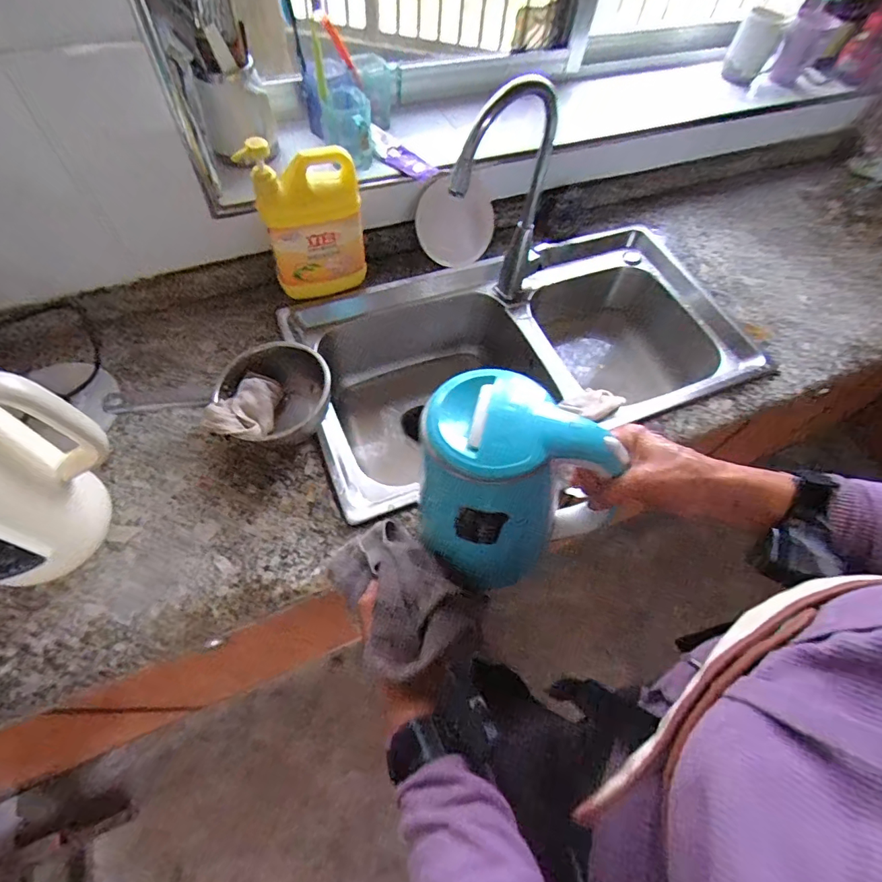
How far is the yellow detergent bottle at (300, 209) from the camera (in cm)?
70.7
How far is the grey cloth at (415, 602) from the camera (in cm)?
47.2
